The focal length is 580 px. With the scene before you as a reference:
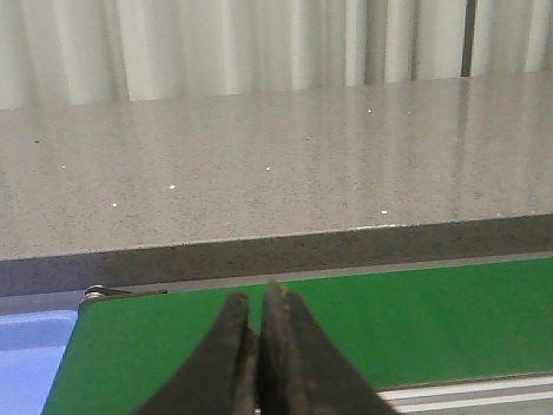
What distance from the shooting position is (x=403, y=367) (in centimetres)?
42.0

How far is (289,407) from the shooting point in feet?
0.272

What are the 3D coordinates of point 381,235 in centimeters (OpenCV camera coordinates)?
(10.4, 2.7, 57.6)

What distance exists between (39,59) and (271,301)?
111.1cm

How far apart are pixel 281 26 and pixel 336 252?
2.203 feet

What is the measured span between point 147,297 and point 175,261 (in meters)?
0.059

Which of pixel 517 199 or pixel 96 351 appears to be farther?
pixel 517 199

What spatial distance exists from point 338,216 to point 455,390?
9.28 inches

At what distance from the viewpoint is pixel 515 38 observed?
116.9 centimetres

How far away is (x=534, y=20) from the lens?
1142mm

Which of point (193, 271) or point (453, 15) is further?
point (453, 15)

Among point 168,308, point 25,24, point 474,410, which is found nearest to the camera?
point 474,410

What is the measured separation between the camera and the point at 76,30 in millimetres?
1073

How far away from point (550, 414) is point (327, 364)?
17.93 inches

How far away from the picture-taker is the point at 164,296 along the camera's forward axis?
1.706 ft

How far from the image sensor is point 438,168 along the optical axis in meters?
0.714

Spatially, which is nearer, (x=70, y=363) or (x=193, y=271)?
(x=70, y=363)

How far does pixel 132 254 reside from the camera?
56.2 cm

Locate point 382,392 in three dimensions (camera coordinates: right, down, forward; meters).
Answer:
(0.073, 0.127, 0.402)

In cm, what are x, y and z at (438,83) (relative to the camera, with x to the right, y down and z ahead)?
(32.1, -24.7, 115.9)

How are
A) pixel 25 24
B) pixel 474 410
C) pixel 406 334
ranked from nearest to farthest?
1. pixel 474 410
2. pixel 406 334
3. pixel 25 24

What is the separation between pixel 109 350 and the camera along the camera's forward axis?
17.96 inches

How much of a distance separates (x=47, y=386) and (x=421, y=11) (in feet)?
3.105
